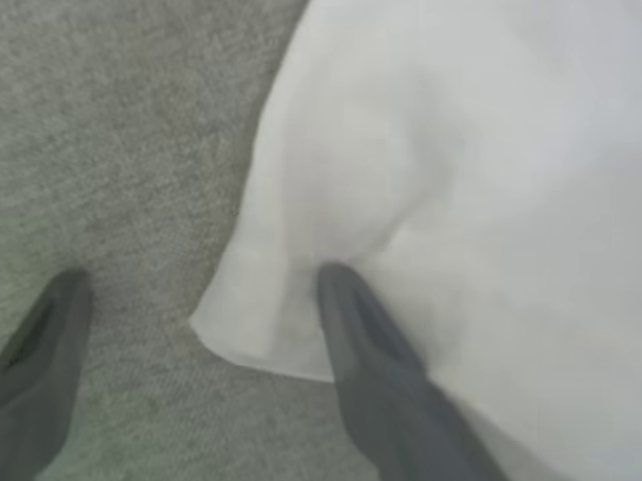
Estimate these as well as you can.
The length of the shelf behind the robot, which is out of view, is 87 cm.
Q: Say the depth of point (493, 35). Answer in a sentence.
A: The depth is 3.9 in.
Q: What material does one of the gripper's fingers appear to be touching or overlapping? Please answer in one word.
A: Fabric
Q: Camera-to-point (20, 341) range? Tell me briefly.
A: Maybe 3.1 in.
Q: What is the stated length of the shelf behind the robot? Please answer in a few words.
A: It is 87 cm.
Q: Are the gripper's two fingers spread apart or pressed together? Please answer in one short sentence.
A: The gripper's two fingers are spread apart.
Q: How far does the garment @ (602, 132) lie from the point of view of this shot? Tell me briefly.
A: 4.3 in.
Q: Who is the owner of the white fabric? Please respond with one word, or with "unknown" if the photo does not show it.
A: Unknown
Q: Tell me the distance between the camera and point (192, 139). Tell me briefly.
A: Maybe 3.5 in.
